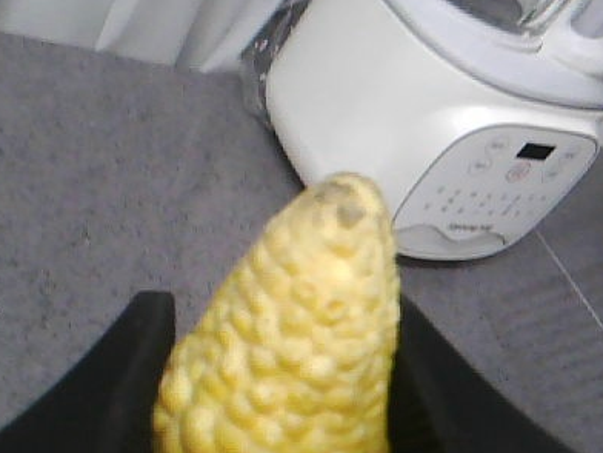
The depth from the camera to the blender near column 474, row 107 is 47.2 centimeters.
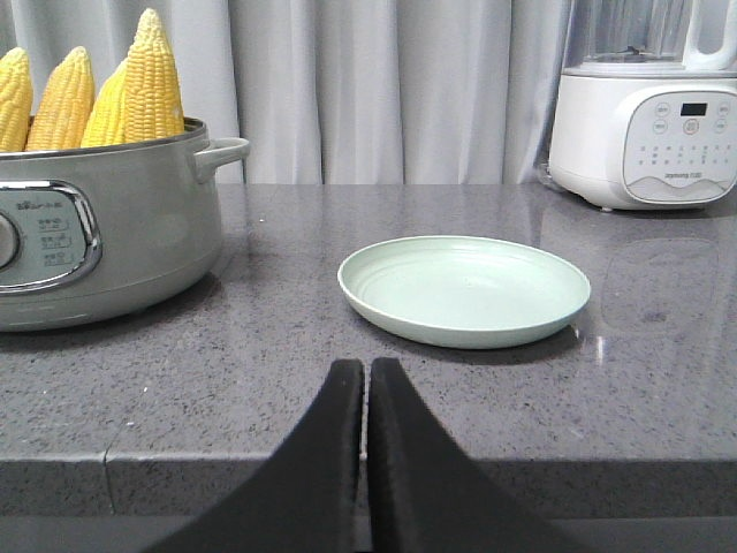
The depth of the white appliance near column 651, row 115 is 66.0 centimeters.
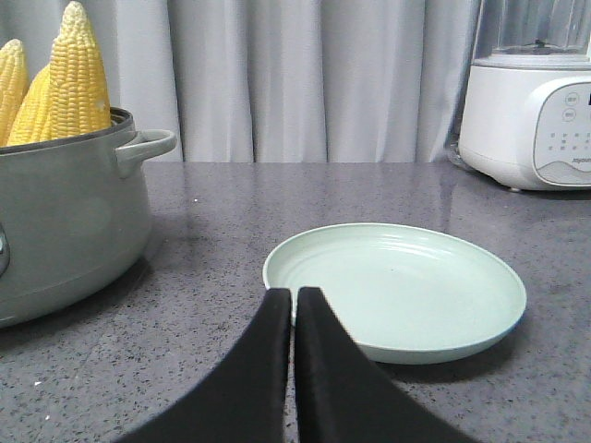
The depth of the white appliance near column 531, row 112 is 57.8 centimeters.
